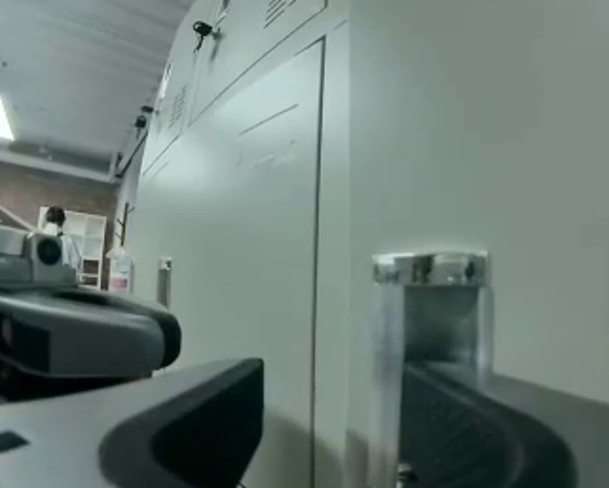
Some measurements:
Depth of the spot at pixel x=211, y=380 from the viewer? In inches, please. 3.0 in
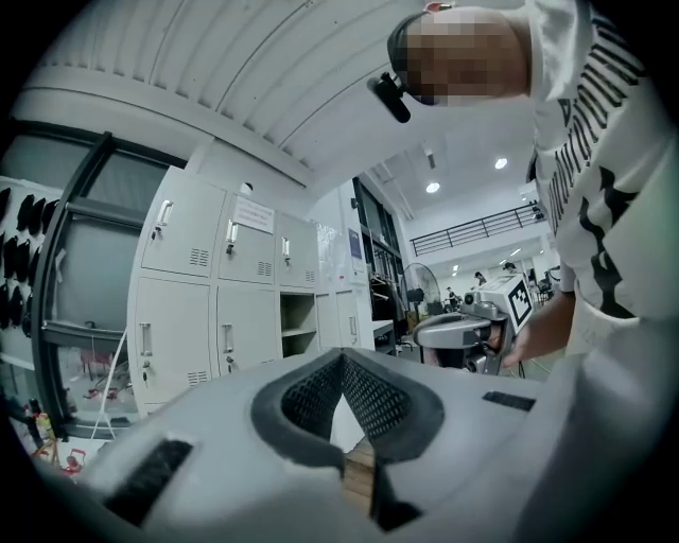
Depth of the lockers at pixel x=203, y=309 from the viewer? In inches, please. 18.5 in
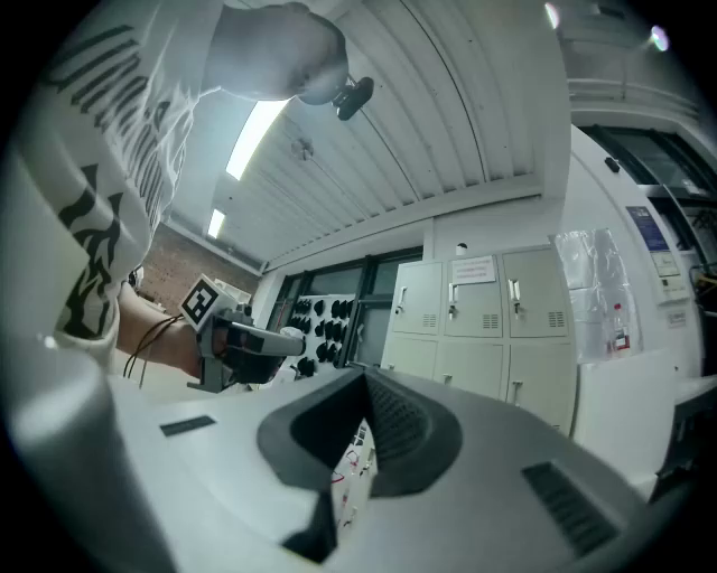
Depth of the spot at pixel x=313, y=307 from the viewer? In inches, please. 112.3 in
